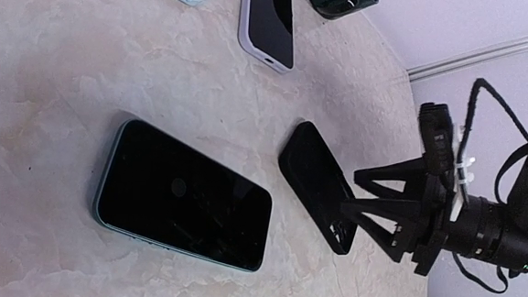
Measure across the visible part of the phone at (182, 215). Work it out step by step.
True size ≈ 7.0 cm
Endpoints: (171, 248), (204, 155)
Apparent size = sqrt((204 - 171)^2 + (248 - 155)^2) = 99 px
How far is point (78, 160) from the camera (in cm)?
17.6
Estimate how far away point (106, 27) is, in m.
0.199
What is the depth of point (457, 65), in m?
0.745
